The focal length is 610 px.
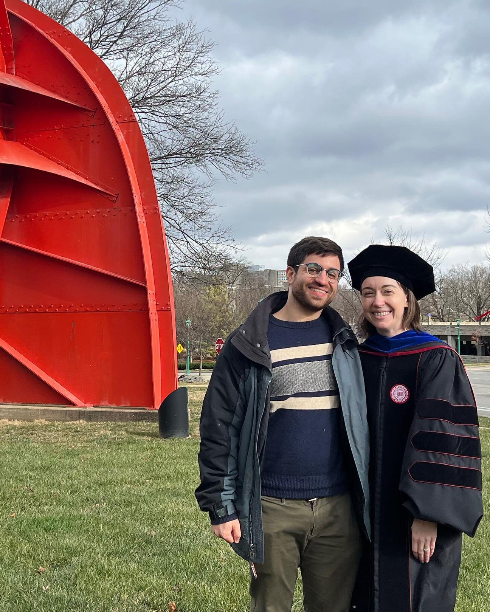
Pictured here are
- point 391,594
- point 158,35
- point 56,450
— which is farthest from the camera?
point 158,35

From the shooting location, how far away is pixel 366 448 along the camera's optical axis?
256 cm

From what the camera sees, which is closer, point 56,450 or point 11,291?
point 56,450

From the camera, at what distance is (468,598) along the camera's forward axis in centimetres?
383

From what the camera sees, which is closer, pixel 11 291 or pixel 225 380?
pixel 225 380

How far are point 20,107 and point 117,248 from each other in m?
3.08

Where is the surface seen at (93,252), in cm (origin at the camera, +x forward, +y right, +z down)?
(1058, -260, -91)

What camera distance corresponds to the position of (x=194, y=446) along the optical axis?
9097 millimetres

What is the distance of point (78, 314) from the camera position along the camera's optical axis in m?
10.6

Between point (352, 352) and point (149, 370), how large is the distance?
7947 mm

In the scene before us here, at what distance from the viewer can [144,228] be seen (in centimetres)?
1035

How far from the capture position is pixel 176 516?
545 cm

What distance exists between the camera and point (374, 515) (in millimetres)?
2482

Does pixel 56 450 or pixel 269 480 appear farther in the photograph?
pixel 56 450

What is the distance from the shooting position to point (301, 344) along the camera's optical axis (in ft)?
8.91

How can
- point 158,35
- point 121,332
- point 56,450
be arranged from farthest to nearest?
1. point 158,35
2. point 121,332
3. point 56,450

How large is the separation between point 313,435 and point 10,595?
236cm

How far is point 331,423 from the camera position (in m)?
2.61

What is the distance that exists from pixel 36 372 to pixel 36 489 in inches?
184

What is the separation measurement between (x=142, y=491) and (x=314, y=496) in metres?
4.12

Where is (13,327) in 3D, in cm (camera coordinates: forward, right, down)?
(1081, -407, 37)

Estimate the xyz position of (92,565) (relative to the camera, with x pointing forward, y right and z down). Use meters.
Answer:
(4.20, -1.04, 1.78)

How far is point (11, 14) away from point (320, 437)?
10872 mm
